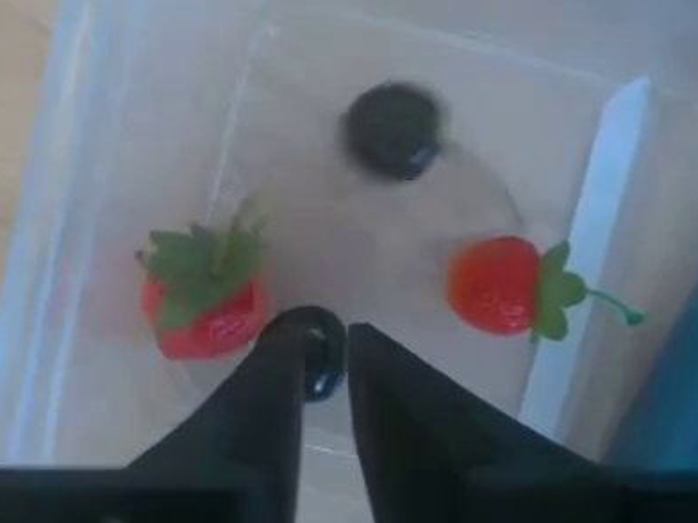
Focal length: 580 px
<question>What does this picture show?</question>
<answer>A gripper is held over a clear container with two strawberries, two dark round berry-like objects and a pale flat strip in it.</answer>
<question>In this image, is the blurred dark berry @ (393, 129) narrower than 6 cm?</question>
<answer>yes</answer>
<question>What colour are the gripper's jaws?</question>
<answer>The gripper's jaws are black.</answer>
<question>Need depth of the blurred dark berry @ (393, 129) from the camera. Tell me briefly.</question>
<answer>Around 16.1 cm.</answer>
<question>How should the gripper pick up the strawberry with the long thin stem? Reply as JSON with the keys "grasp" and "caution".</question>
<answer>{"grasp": "close the jaws gently around the sides of the fruit's body", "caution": "avoid squeezing hard or pulling on the thin stem"}</answer>
